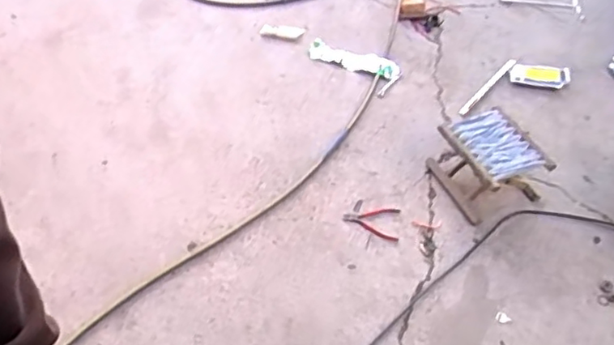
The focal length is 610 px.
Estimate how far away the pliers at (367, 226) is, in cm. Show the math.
Edges: (343, 215), (398, 239)
True size parallel to the image plane ≈ 15.7 cm
Size in the image = √((398 - 343)² + (239 - 215)²) = 60 px
Depth = focal length · true size / size in the image = 610 · 15.7 / 60 = 159.6 cm
